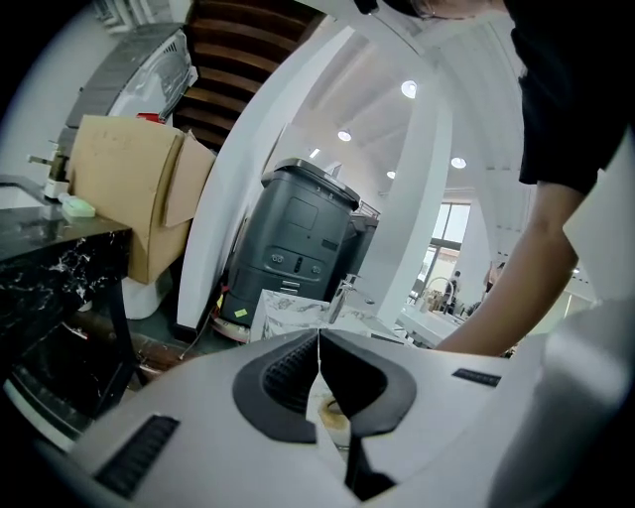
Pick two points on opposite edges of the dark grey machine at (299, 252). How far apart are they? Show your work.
Real span ≈ 55.2 cm
Edge pixels: (242, 232), (336, 266)
Span in pixels = √((336 - 242)² + (266 - 232)²) = 100 px
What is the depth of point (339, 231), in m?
0.848
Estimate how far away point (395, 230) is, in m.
0.714
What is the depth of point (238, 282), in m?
0.702
